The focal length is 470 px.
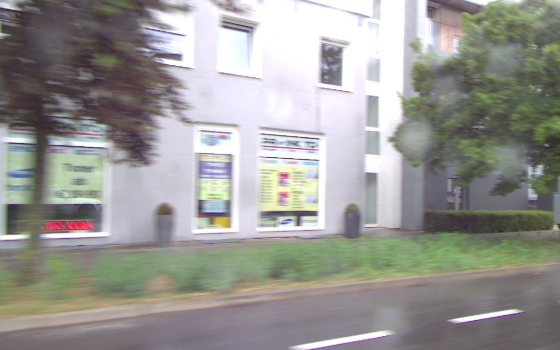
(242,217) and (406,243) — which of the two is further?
(242,217)

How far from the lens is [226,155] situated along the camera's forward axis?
1313cm

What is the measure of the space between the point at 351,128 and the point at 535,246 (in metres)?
6.96

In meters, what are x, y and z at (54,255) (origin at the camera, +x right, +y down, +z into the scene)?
(-3.05, 1.04, 6.41)

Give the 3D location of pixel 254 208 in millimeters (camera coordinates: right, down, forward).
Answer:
(-721, 924, 13308)

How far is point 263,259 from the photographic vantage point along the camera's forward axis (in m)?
6.98

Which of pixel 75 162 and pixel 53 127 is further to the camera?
pixel 75 162

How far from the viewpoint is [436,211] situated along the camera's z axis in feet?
51.0

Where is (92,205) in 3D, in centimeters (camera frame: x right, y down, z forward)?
(-535, 85, 1355)

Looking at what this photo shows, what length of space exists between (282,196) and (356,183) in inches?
104

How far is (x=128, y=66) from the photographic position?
4.89m

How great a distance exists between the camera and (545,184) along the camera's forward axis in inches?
376

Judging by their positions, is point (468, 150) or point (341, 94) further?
point (341, 94)

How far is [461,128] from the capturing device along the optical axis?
12.5m

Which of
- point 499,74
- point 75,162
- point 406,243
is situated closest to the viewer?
point 406,243

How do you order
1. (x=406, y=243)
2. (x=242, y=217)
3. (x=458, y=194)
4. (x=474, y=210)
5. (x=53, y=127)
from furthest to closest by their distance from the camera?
1. (x=458, y=194)
2. (x=474, y=210)
3. (x=242, y=217)
4. (x=406, y=243)
5. (x=53, y=127)

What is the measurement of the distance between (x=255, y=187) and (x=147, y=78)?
302 inches

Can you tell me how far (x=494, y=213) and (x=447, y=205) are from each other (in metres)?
1.93

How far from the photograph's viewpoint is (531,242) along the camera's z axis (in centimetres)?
1079

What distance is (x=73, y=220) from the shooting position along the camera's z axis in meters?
11.3

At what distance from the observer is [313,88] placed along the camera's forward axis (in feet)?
46.9

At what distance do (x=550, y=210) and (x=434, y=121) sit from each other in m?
10.2

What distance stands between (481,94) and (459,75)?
3350mm
